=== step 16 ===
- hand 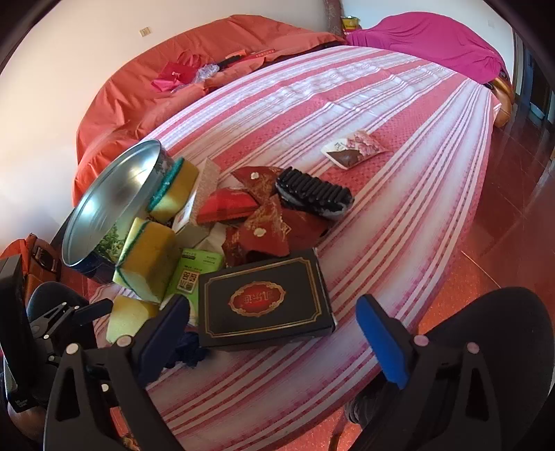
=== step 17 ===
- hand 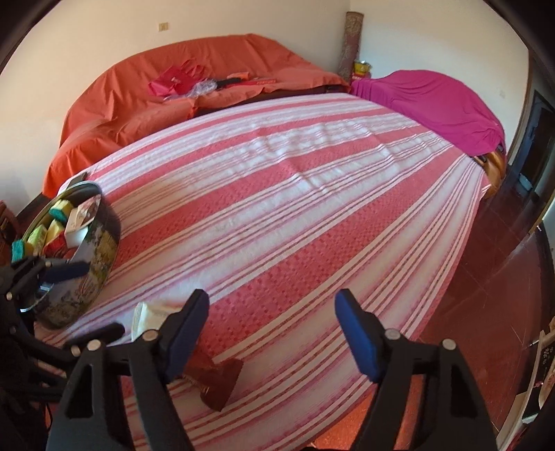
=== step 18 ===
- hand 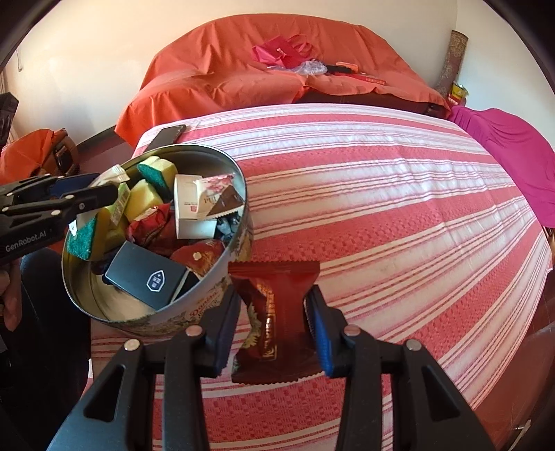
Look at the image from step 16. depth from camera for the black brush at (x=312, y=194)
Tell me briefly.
170 millimeters or so.
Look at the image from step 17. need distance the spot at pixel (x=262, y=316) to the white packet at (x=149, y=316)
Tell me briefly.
I'd say 117 millimeters.
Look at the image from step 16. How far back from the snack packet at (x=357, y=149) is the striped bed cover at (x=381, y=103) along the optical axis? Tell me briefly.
About 76 millimeters further away.
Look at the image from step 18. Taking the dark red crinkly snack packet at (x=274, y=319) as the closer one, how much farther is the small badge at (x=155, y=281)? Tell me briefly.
Roughly 73 millimeters.
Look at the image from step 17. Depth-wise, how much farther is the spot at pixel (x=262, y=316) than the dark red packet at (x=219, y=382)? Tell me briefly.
Around 65 millimeters, I think.
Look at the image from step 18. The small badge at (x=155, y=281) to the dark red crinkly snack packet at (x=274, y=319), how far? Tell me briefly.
Around 125 millimeters, point to point.
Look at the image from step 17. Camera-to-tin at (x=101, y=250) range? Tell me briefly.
Roughly 213 millimeters from the viewpoint.
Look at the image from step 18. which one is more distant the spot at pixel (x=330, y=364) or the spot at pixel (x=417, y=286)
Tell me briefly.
The spot at pixel (x=417, y=286) is deeper.
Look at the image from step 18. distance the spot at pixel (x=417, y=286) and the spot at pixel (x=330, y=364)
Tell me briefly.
Roughly 222 millimeters in a straight line.
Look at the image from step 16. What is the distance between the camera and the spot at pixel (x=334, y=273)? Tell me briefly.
Depth: 174 millimeters.
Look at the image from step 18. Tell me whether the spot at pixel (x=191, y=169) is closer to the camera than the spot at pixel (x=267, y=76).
Yes.
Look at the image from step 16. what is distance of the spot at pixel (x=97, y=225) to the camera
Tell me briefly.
It's roughly 332 millimeters from the lens.
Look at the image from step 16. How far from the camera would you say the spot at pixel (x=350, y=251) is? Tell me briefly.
181 millimeters, roughly.
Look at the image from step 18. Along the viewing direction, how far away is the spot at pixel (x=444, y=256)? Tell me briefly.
The camera is 238 millimeters from the spot at pixel (x=444, y=256).
